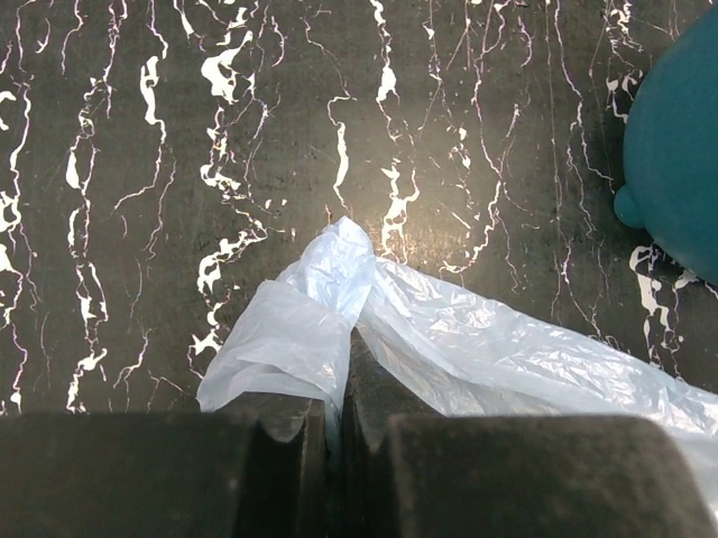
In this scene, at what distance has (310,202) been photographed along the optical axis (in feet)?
1.17

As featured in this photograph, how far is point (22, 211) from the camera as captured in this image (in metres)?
0.34

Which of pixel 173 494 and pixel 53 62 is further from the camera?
pixel 53 62

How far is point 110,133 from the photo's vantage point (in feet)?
1.15

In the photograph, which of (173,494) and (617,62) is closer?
(173,494)

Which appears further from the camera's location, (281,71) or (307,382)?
(281,71)

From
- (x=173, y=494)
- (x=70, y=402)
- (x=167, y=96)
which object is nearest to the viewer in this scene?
(x=173, y=494)

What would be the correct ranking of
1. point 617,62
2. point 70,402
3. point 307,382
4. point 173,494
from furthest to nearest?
point 617,62
point 70,402
point 307,382
point 173,494

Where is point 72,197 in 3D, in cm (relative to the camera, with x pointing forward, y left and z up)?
(34.6, 21.0, 5.2)

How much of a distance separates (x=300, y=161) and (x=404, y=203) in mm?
83

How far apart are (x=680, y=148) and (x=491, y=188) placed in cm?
12.0

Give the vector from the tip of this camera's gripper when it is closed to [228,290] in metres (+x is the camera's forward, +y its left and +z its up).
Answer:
(0.198, 0.087, 0.003)

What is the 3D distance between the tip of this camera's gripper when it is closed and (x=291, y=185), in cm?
22.7

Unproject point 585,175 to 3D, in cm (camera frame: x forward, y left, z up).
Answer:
(37.1, -17.1, 7.1)

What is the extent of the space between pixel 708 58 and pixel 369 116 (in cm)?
20.5

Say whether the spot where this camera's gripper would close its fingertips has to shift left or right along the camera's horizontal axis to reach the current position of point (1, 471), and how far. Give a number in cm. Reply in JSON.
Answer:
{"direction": "left", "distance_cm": 1.6}

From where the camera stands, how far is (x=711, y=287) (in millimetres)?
370

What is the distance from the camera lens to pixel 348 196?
35.9 cm

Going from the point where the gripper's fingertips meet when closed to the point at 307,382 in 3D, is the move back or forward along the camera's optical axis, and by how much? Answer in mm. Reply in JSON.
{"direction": "back", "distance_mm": 55}

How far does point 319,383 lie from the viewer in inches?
3.77

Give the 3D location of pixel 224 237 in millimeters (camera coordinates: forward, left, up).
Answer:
(351, 98, 23)

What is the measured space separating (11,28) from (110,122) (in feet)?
0.35

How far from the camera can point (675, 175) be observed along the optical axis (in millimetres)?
292

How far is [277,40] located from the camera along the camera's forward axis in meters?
0.36

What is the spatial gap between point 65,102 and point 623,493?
1.381 feet

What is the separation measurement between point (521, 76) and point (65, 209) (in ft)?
1.16

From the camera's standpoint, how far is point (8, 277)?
338 millimetres
